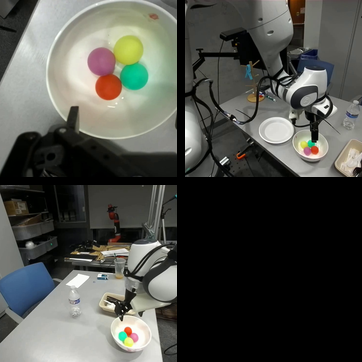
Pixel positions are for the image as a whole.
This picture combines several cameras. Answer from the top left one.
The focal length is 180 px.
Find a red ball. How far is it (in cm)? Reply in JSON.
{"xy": [108, 87], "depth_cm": 27.9}
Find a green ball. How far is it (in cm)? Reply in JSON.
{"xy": [134, 76], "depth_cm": 26.2}
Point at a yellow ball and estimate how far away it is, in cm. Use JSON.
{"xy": [128, 50], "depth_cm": 23.8}
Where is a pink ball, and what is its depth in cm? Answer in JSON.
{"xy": [101, 61], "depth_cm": 25.7}
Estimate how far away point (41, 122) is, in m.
0.336
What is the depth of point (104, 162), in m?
0.082
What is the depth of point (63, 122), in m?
0.337
